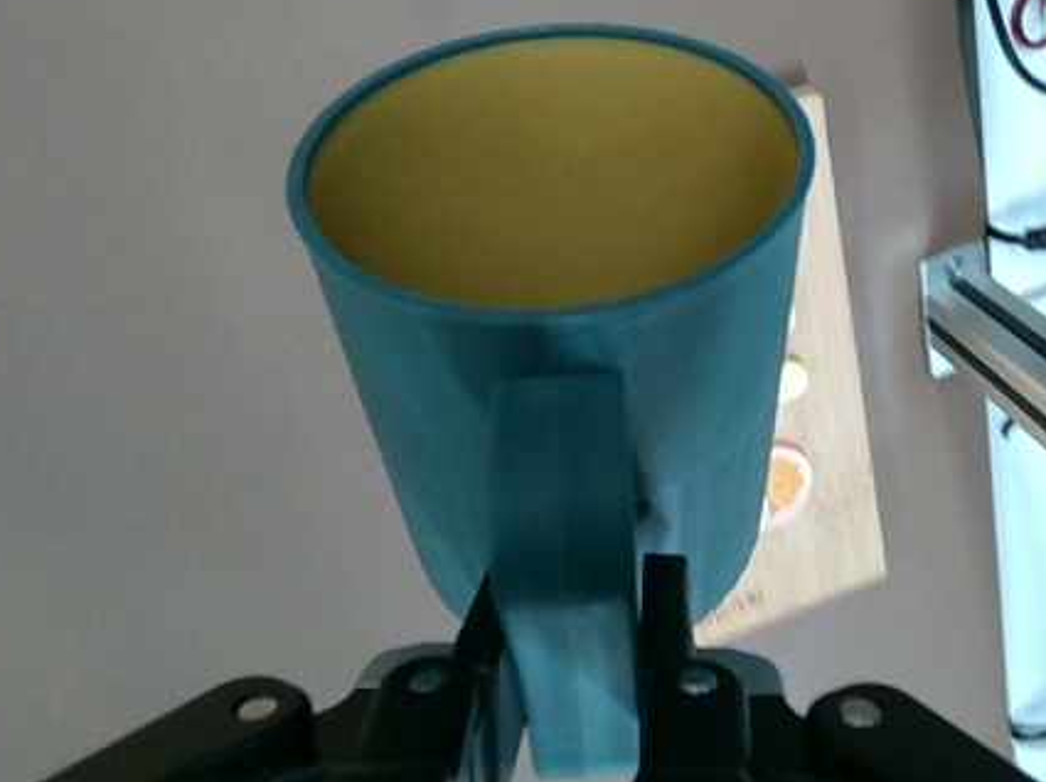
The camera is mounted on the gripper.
Verify: width of the cup > 100 millimetres? True or false? False.
